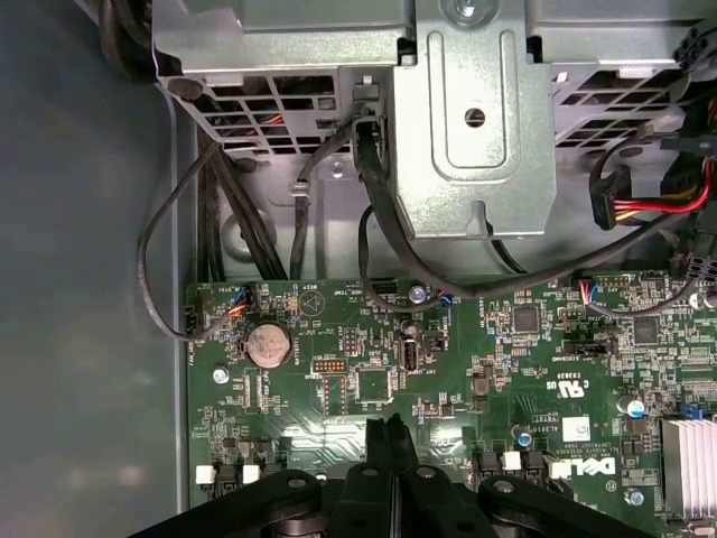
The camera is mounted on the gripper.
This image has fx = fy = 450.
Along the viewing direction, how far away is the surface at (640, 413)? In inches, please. 8.0 inches
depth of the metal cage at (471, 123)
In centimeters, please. 13.4 centimeters
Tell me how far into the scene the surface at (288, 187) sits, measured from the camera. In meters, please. 0.224 meters
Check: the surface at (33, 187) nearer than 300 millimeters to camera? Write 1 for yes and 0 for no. 1
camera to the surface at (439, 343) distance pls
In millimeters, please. 209 millimeters
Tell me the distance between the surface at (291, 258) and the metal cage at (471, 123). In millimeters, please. 120 millimeters
